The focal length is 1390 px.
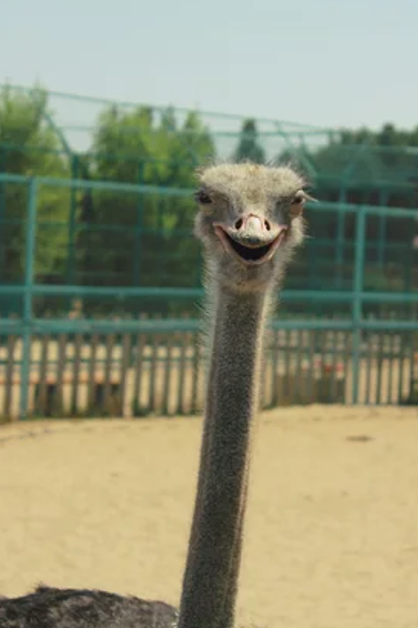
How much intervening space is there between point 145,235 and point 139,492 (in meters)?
10.4

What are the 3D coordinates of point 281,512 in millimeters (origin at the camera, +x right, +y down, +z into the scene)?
(401, 1086, 7679)

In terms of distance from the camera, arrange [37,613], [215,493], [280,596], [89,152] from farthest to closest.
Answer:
1. [89,152]
2. [280,596]
3. [37,613]
4. [215,493]

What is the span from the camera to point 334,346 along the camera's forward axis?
42.0 ft

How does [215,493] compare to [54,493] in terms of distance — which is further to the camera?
[54,493]

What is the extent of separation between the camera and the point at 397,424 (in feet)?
38.8

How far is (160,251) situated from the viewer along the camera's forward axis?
18.4 metres

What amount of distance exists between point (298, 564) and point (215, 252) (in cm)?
374

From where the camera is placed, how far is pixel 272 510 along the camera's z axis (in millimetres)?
7715

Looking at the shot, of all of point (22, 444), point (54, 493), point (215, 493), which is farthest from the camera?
point (22, 444)

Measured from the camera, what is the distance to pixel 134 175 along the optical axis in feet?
62.5

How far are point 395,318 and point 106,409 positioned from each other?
184 inches

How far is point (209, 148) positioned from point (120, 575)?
40.9 ft

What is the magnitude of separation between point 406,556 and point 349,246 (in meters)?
13.6

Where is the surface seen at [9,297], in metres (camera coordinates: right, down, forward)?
(-2.44, -0.21, 17.13)

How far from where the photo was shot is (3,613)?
11.2 feet

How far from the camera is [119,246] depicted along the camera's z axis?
59.2 ft

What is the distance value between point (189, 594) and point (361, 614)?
3.03m

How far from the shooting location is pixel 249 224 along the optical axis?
263cm

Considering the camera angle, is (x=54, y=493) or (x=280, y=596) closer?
(x=280, y=596)

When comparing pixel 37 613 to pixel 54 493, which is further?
pixel 54 493

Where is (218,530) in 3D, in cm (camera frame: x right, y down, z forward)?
(2, 42, 274)

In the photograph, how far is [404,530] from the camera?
7.30m
